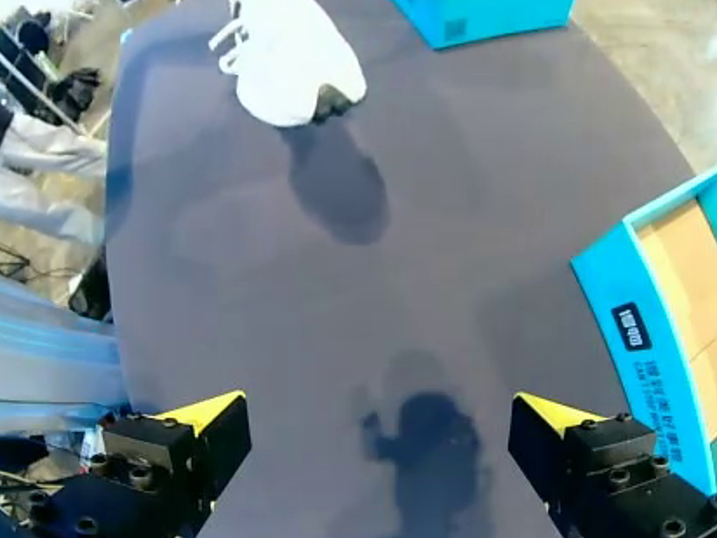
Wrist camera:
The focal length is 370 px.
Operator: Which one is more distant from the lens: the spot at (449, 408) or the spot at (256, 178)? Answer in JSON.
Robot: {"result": "spot at (256, 178)"}
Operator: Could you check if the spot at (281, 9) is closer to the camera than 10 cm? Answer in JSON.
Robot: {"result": false}
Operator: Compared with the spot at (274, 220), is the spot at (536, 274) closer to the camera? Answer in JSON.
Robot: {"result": true}
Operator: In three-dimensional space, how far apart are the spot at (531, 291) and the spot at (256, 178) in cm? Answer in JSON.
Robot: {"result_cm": 40.5}
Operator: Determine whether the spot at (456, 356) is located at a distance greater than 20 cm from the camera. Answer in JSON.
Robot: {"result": true}
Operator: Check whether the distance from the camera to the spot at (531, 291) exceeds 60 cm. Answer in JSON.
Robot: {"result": false}
